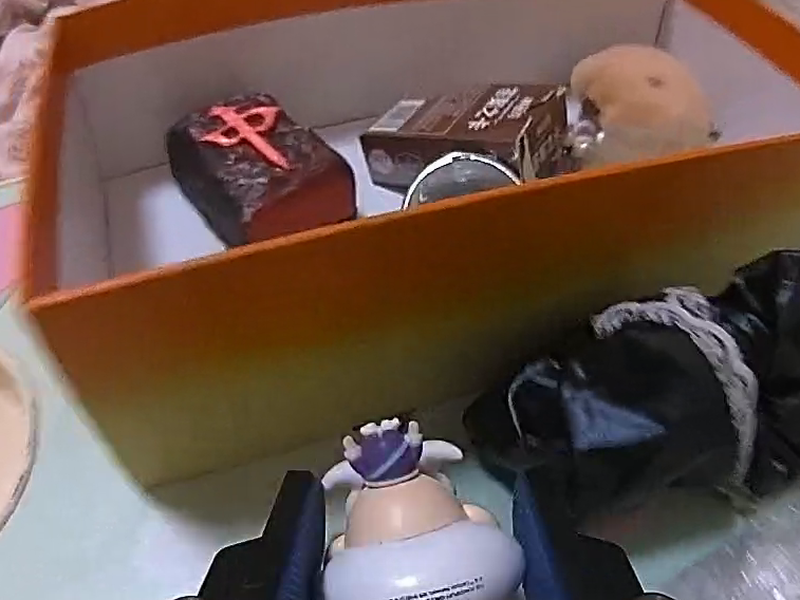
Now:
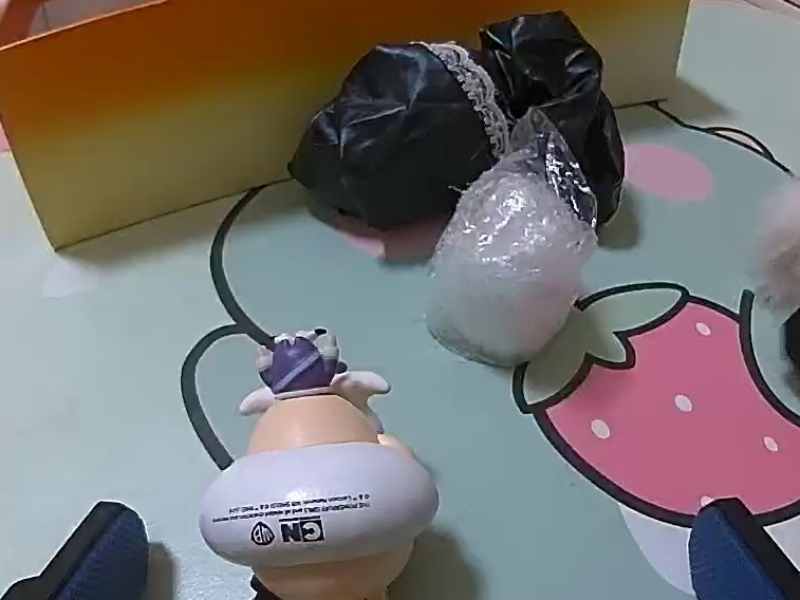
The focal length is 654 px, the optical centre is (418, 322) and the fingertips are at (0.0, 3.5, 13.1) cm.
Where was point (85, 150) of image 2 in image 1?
[181, 400]
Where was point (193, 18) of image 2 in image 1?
[334, 256]
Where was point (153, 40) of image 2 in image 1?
[276, 282]
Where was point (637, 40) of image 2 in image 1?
out of view
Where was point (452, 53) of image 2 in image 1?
[718, 346]
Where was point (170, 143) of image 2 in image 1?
[297, 386]
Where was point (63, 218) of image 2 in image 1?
[153, 465]
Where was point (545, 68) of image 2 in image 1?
out of view
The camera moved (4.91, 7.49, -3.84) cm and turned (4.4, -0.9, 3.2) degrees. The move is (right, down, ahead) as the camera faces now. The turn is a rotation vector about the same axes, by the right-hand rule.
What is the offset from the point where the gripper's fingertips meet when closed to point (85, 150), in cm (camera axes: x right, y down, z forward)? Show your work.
Same point in image 1: (181, 400)
Lens distortion: too large to triangulate
Depth by eye ~ 15.9 cm
Right of the camera ~ -9.2 cm
Down from the camera ~ -4.7 cm
Offset = (right, down, depth) - fingertips = (-9.2, -4.7, 15.9) - (0.0, 3.5, 13.1) = (-9.2, -8.2, 2.8) cm
If I closed now, would that point be between the fingertips? no
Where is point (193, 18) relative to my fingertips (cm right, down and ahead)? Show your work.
Same point in image 1: (334, 256)
Lens distortion: too large to triangulate
Depth by eye ~ 14.7 cm
Right of the camera ~ -5.7 cm
Down from the camera ~ -7.8 cm
Offset = (right, down, depth) - fingertips = (-5.7, -7.8, 14.7) - (0.0, 3.5, 13.1) = (-5.7, -11.3, 1.6) cm
If I closed now, would that point be between the fingertips? no
